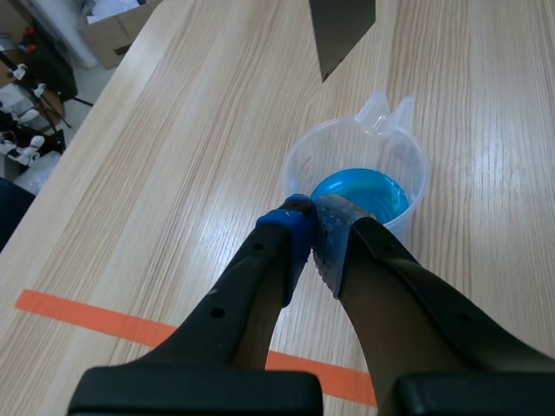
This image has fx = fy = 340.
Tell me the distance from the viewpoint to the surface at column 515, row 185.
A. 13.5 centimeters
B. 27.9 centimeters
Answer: B. 27.9 centimeters
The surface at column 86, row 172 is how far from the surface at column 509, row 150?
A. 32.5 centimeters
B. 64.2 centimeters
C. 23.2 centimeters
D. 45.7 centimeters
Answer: D. 45.7 centimeters
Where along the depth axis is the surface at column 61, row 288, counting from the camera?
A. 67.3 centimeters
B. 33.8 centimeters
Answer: B. 33.8 centimeters
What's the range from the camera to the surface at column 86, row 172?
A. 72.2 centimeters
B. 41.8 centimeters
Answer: B. 41.8 centimeters
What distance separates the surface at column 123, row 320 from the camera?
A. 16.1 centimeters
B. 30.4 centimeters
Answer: B. 30.4 centimeters
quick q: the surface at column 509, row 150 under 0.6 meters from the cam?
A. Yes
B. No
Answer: A. Yes
